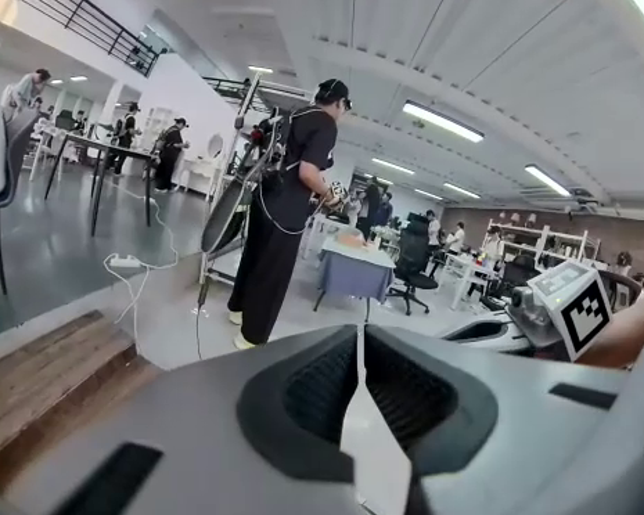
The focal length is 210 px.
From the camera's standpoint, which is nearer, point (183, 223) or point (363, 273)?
point (363, 273)

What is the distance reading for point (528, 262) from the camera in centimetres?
209.0

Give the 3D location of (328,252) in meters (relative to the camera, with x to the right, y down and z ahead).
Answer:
(0.061, -0.043, 1.909)

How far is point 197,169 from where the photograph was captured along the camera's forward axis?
14.399 ft

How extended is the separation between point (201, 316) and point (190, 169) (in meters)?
4.368

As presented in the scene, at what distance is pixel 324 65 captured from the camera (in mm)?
2246

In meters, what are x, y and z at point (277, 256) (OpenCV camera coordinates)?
(-0.248, -0.002, 1.189)

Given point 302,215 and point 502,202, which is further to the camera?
point 502,202

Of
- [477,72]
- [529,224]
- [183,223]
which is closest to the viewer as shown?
[477,72]

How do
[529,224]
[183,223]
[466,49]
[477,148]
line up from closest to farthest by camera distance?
[466,49]
[183,223]
[477,148]
[529,224]

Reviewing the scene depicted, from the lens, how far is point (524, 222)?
351.2cm

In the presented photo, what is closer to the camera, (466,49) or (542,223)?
(466,49)

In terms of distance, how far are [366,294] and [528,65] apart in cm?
277.9

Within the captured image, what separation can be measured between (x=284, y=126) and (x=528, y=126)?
3171 mm

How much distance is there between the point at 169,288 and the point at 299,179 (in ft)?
4.534

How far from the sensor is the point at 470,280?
2.904 m

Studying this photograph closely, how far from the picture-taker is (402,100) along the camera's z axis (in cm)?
247.4

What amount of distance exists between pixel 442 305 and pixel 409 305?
92.7cm

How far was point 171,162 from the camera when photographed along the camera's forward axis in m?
4.307

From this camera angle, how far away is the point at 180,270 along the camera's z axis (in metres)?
1.672

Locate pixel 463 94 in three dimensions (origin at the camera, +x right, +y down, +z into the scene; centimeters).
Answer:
(167.3, -196.6, 170.4)

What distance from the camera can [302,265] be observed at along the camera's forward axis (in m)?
3.282

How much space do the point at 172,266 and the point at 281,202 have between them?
3.679 feet
